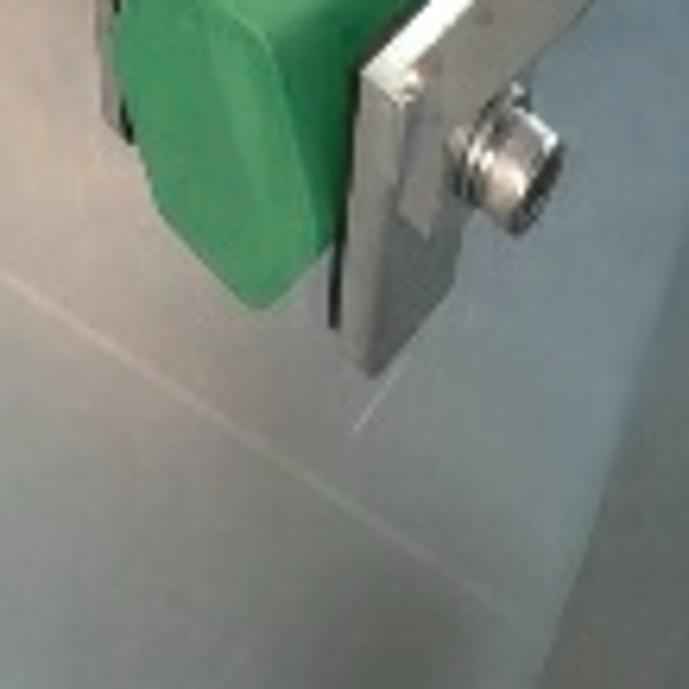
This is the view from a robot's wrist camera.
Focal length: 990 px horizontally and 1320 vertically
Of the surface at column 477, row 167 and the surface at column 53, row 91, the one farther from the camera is the surface at column 53, row 91.
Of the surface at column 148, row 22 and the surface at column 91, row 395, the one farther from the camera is the surface at column 91, row 395.
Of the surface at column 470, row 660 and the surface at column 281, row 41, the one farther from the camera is the surface at column 470, row 660.
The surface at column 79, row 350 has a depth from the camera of 303 mm.
